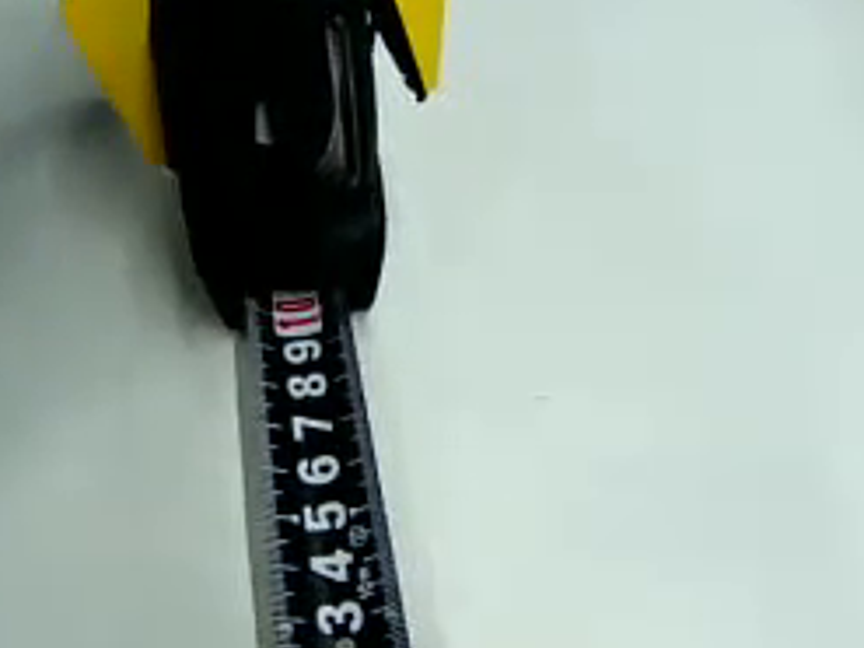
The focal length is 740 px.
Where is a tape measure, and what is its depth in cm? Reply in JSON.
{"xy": [330, 597], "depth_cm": 13.0}
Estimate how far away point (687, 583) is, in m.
0.133
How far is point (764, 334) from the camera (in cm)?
16.8
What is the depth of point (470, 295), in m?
0.179
